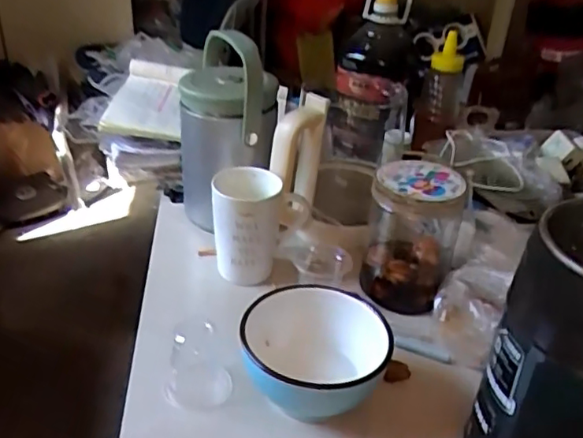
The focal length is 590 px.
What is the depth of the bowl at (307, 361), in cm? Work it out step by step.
Edge pixels: (241, 349), (394, 349)
Actual size ≈ 14.6 cm
Size in pixels = 394 - 241 = 153 px
Distance = focal length · actual size / size in pixels = 590 · 14.6 / 153 = 56.3 cm
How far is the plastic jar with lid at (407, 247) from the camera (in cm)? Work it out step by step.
Edge pixels: (427, 160), (391, 311)
Actual size ≈ 18.0 cm
Size in pixels = √((427 - 391)² + (311 - 160)²) = 155 px
Distance = focal length · actual size / size in pixels = 590 · 18.0 / 155 = 68.5 cm
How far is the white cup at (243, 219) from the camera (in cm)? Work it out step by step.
Edge pixels: (246, 166), (246, 286)
Actual size ≈ 14.6 cm
Size in pixels = 286 - 166 = 120 px
Distance = focal length · actual size / size in pixels = 590 · 14.6 / 120 = 71.8 cm
